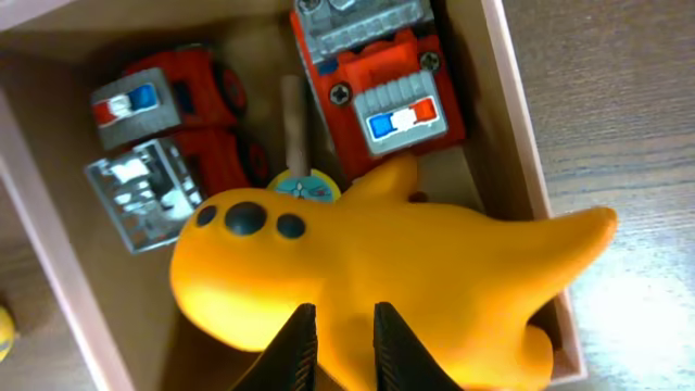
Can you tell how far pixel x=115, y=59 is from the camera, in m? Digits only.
0.179
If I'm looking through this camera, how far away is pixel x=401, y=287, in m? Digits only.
0.109
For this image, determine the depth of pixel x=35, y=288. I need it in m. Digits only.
0.259
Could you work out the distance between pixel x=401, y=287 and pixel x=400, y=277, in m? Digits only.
0.003
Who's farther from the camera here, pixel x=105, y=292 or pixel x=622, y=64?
pixel x=622, y=64
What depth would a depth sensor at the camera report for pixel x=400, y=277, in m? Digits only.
0.110
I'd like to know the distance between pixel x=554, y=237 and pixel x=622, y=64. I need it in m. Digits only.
0.158
